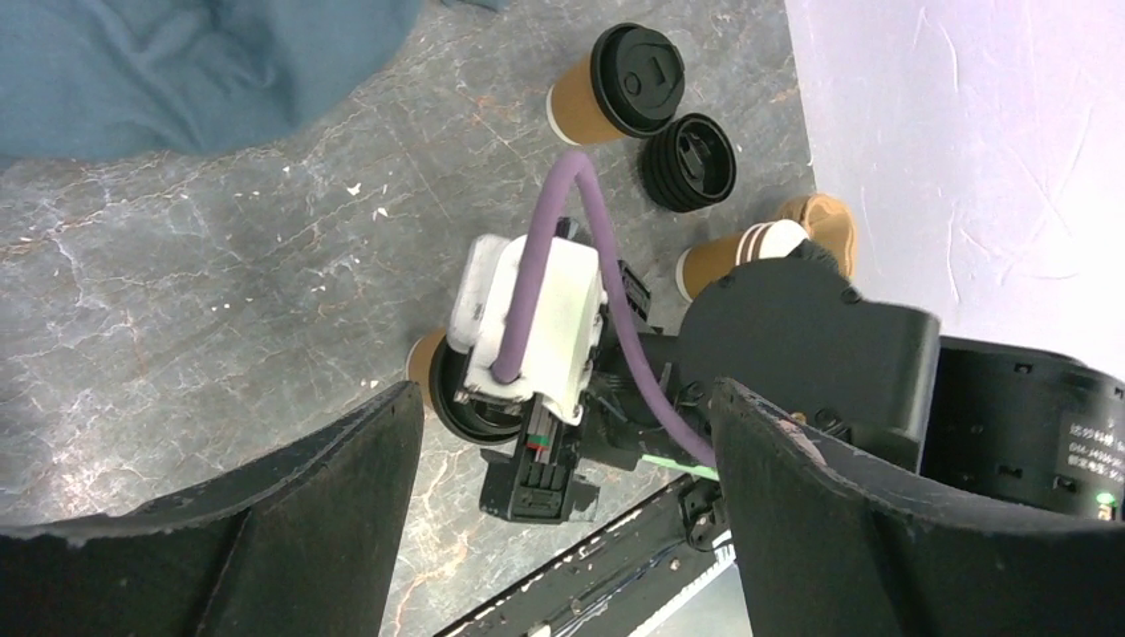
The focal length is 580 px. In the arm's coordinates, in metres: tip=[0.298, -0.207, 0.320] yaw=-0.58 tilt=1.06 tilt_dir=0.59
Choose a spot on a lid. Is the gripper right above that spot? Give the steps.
Lid: at (634, 60)
Where the gripper would land: (315, 364)
Offset right in the picture ≈ 0.203 m
Offset up in the picture ≈ 0.231 m
Picture right, in the arm's axes = (cos(yaw), sin(yaw)) = (cos(-0.58), sin(-0.58)) = (0.836, -0.548)
Picture up, in the arm's axes = (-sin(yaw), cos(yaw)) = (0.548, 0.836)
Move = offset right × picture right + offset up × picture up = 0.203 × (0.836, -0.548) + 0.231 × (0.548, 0.836) = (0.296, 0.082) m
New position = tip + move = (0.298, -0.207) + (0.296, 0.082) = (0.594, -0.125) m
Distance to move = √(0.296² + 0.082²) = 0.307 m
Lined up (within 0.02 m)? 0.307 ≥ 0.02, so no
